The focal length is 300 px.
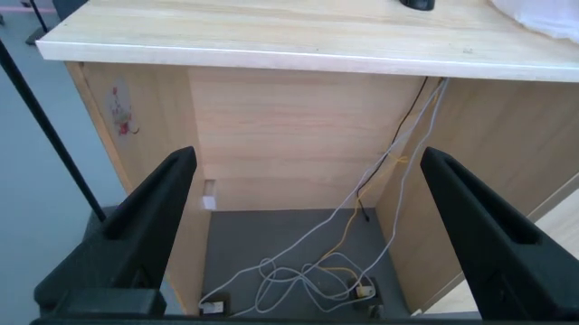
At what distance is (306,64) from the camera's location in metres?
0.34

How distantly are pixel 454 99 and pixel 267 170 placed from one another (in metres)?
0.65

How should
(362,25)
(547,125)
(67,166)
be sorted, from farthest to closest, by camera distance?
(67,166)
(547,125)
(362,25)

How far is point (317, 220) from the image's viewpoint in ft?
4.12

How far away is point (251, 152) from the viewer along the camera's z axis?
1.04 metres

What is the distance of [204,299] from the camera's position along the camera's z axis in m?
1.03

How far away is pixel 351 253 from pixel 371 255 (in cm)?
8.2

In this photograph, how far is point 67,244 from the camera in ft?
3.99

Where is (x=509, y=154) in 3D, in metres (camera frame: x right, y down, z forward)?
(0.506, -0.032, 0.665)

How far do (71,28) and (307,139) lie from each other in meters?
0.76

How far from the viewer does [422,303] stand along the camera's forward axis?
3.261 feet

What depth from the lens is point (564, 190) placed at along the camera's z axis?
1.840 feet

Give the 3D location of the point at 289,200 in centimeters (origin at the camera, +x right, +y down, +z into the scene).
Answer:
(1.6, 13.7, 126.3)

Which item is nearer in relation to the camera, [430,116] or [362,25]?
[362,25]

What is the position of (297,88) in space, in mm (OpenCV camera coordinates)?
(33, -235, 869)

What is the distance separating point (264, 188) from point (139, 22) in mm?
874

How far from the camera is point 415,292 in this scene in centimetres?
103.8

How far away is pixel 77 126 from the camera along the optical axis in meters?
1.58

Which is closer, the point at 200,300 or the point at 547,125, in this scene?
the point at 547,125

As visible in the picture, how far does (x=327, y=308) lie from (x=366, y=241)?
0.32 metres

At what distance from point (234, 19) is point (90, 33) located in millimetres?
164

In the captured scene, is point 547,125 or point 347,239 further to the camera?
point 347,239

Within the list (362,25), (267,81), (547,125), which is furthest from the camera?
(267,81)
